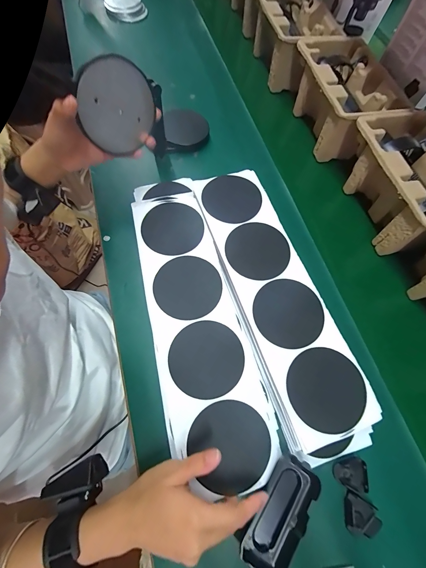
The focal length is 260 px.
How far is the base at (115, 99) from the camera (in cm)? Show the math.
Endpoints: (115, 53), (115, 157)
True span ~ 12.5 cm
Span in pixels = 157 - 53 = 104 px
Distance from the camera = focal length * true span / span in pixels = 260 * 12.5 / 104 = 31.2 cm
